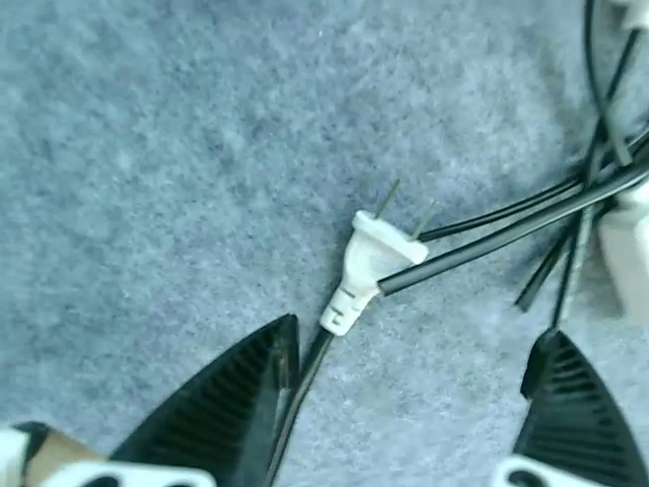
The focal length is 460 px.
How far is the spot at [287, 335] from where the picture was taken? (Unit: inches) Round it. Roughly 4 inches.
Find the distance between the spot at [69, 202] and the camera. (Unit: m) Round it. The spot at [69, 202] sits about 0.12 metres away.
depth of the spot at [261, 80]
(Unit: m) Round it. 0.13 metres from the camera.
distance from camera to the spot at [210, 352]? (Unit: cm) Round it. Approximately 14 centimetres.
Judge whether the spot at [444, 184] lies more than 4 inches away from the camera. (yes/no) Yes
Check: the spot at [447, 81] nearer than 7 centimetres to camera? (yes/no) No
